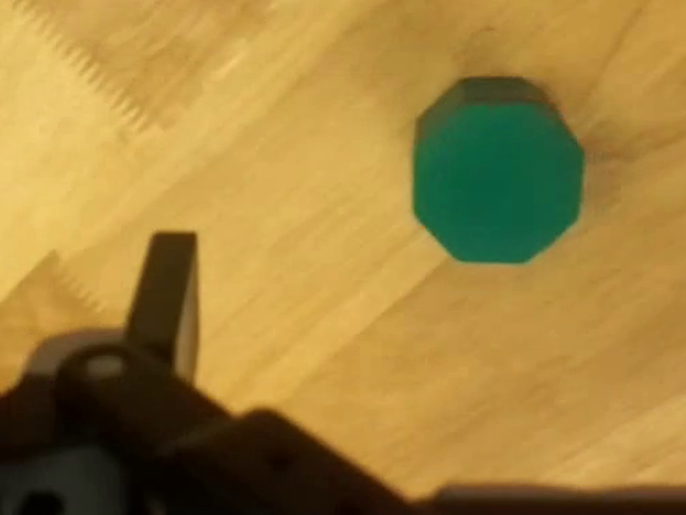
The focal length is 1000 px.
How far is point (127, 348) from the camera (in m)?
0.119
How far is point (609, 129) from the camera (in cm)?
25.2
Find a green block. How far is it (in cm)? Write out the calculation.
Pixel: (499, 158)
Edges: (414, 170), (583, 170)
Size in the image = 583 - 414 = 169 px
True size ≈ 3.6 cm
Depth = focal length * true size / size in the image = 1000 * 3.6 / 169 = 21.3 cm
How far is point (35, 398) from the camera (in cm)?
11.6
